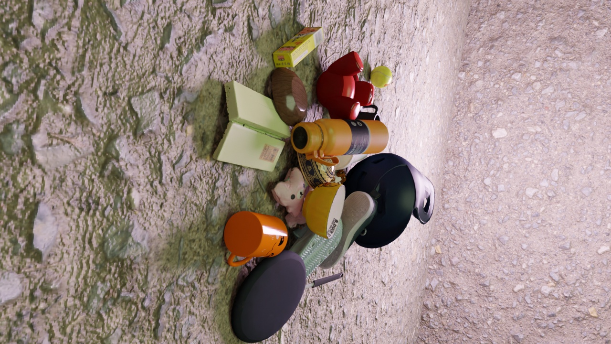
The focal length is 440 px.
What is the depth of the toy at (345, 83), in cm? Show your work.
Edge pixels: (317, 99), (363, 64)
Real size across the line of sight ≈ 13.6 cm
Size in the image = √((363 - 317)² + (99 - 64)²) = 58 px
Distance = focal length × real size / size in the image = 440 × 13.6 / 58 = 103.2 cm
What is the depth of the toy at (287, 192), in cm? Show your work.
Edge pixels: (301, 172), (275, 201)
Real size across the line of sight ≈ 7.9 cm
Size in the image = √((301 - 275)² + (201 - 172)²) = 39 px
Distance = focal length × real size / size in the image = 440 × 7.9 / 39 = 89.1 cm
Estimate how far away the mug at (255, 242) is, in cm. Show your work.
Edge pixels: (223, 238), (288, 238)
Real size across the line of sight ≈ 11.6 cm
Size in the image = 288 - 223 = 65 px
Distance = focal length × real size / size in the image = 440 × 11.6 / 65 = 78.5 cm
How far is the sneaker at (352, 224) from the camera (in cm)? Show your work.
Edge pixels: (359, 191), (329, 268)
Real size across the line of sight ≈ 20.8 cm
Size in the image = √((359 - 329)² + (268 - 191)²) = 83 px
Distance = focal length × real size / size in the image = 440 × 20.8 / 83 = 110.3 cm
